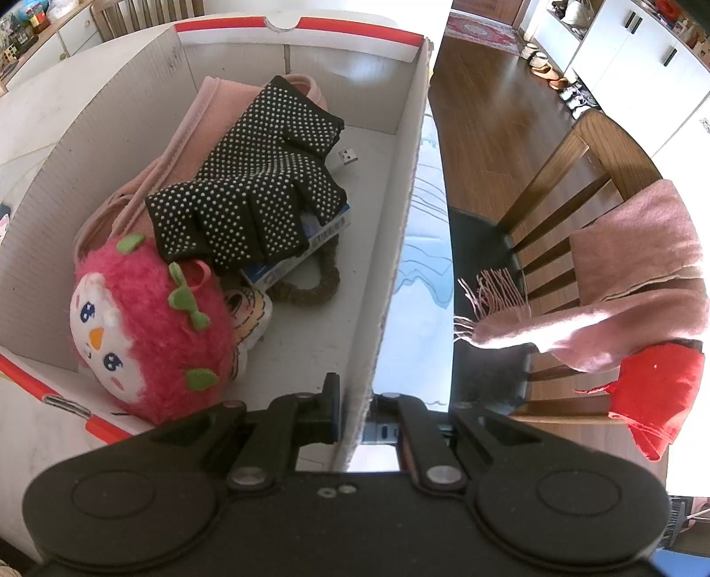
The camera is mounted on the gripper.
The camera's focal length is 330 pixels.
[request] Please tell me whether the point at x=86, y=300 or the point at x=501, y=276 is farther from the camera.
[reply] The point at x=501, y=276
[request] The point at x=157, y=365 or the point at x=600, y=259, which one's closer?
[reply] The point at x=157, y=365
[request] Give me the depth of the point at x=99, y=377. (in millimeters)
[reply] 122 mm
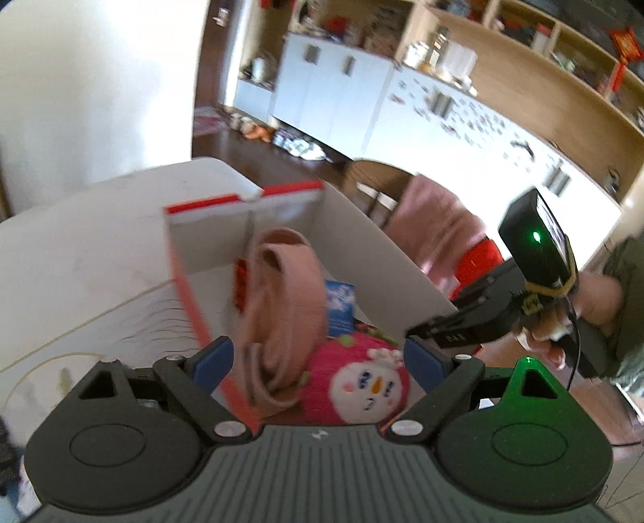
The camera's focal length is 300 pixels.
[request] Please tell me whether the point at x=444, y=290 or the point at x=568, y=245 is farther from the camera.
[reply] The point at x=444, y=290
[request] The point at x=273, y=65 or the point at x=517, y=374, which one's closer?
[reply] The point at x=517, y=374
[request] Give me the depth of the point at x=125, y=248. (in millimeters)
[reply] 361 mm
